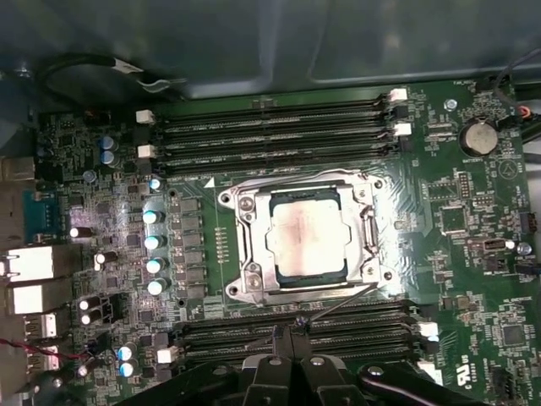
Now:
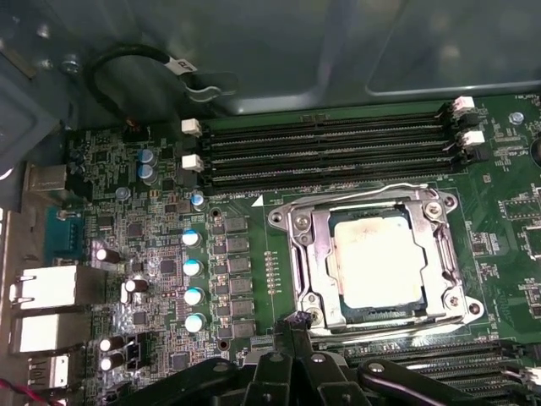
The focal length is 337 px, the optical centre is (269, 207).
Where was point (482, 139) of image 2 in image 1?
[409, 132]
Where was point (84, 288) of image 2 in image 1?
[61, 262]
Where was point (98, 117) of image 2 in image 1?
[59, 106]
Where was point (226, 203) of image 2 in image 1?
[182, 184]
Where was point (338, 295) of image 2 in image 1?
[274, 265]
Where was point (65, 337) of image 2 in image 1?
[49, 301]
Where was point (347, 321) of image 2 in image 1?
[281, 286]
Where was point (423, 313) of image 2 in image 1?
[344, 280]
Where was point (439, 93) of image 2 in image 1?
[381, 80]
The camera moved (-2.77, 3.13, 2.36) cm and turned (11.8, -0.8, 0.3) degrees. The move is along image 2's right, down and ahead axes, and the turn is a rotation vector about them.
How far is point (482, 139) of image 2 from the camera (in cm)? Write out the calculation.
Same point in image 1: (409, 132)
Lens distortion: small
Corrected for the turn = (409, 132) rotated by (-11.8, 0.8, -0.3) degrees = (411, 202)
Shift in x = 411 - 482 = -71 px
Pixels from centre = 411 - 269 = 142 px
Depth = (focal length × move right - pixels from centre × move ahead) / shift = (337 × (-2.77) - 142 × 2.36) / (-71) = (-933.49 - 335.12) / (-71) = -1268.61 / (-71) = 17.9 cm
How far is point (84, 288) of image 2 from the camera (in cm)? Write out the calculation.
Same point in image 1: (61, 262)
Lens distortion: small
Corrected for the turn = (61, 262) rotated by (-11.8, 0.8, -0.3) degrees = (56, 337)
Shift in y = 337 - 288 = 49 px
Pixels from centre = 337 - 207 = 130 px
Depth = (focal length × move down - pixels from centre × move ahead) / shift = (337 × 3.13 - 130 × 2.36) / 49 = (1054.81 - 306.8) / 49 = 748.01 / 49 = 15.3 cm
